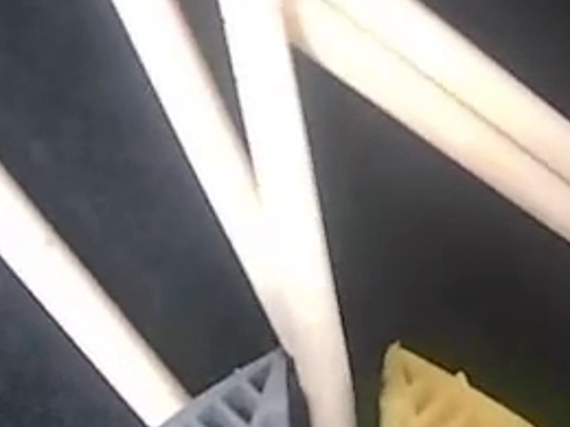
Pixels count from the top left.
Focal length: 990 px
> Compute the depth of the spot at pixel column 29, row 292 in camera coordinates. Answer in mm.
132
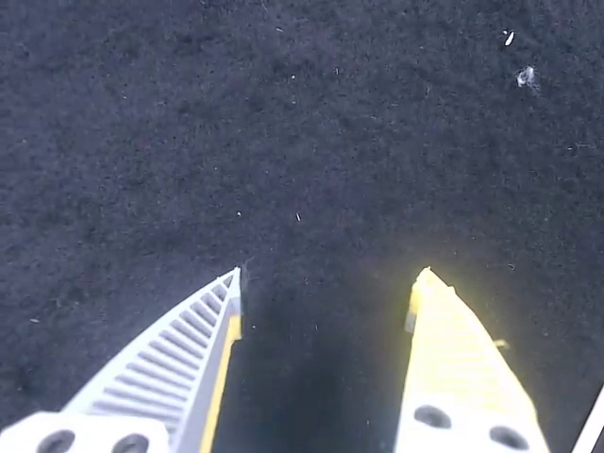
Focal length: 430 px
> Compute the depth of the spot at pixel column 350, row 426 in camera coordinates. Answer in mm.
145
